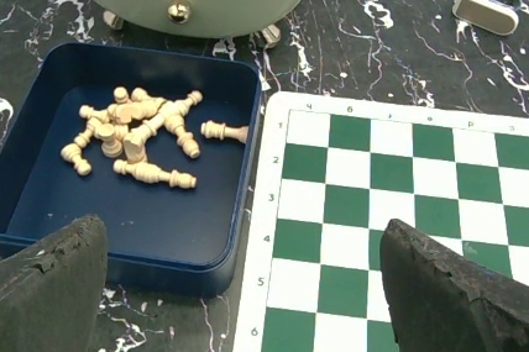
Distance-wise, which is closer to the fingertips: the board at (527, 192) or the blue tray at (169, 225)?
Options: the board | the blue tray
the blue tray
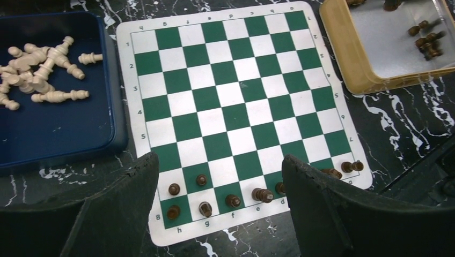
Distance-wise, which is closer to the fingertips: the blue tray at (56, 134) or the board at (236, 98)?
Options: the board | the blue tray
the board
